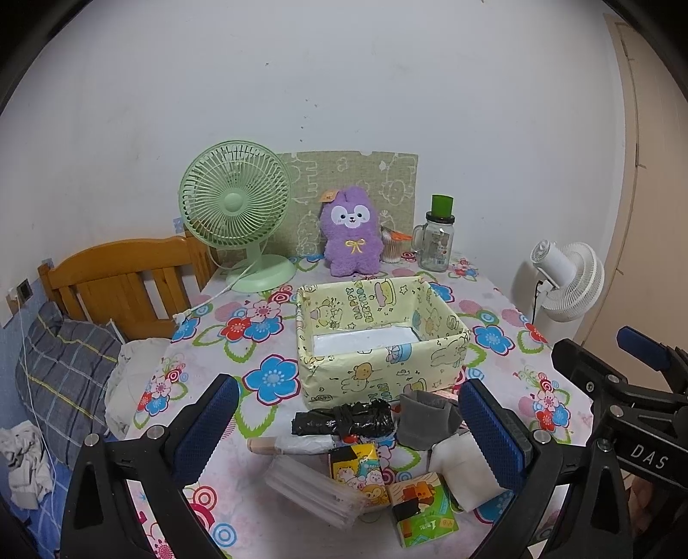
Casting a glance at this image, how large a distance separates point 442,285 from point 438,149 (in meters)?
0.375

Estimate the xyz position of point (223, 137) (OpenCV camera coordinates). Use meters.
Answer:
(-0.313, -0.414, 0.526)

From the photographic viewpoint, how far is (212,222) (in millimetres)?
428

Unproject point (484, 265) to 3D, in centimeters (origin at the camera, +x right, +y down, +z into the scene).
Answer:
(46.8, -11.8, 80.7)

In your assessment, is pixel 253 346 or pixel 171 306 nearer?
pixel 253 346

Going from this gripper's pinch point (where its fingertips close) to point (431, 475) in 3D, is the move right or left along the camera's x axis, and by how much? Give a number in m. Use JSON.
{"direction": "right", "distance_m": 0.083}

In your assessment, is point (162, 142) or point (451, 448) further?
point (162, 142)

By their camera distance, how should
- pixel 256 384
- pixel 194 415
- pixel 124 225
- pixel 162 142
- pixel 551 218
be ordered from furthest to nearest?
pixel 551 218
pixel 124 225
pixel 162 142
pixel 256 384
pixel 194 415

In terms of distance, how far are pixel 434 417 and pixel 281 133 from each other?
666 millimetres

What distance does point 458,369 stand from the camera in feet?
1.016

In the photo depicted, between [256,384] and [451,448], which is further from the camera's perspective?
[256,384]

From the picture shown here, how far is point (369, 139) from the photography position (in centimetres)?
58.0

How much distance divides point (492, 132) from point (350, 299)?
67.0cm

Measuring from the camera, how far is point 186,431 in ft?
0.216

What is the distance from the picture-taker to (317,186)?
63.3cm

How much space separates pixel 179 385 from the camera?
0.330 m

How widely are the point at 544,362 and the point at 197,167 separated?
69.8cm

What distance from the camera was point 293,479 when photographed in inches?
8.30

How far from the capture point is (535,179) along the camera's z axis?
0.652 m

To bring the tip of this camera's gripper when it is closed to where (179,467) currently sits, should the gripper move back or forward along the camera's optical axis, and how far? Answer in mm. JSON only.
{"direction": "back", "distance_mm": 75}

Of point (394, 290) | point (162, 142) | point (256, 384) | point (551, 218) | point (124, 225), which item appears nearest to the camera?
point (256, 384)

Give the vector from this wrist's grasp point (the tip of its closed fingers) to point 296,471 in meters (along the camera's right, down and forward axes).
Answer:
(-0.049, 0.133, 0.087)

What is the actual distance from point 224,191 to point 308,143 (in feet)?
0.948

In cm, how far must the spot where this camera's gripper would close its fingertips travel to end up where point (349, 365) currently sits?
12.9

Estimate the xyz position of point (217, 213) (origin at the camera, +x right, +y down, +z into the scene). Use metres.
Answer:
(-0.232, -0.157, 0.417)

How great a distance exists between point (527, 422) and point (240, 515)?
0.368m

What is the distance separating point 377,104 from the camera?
528 millimetres
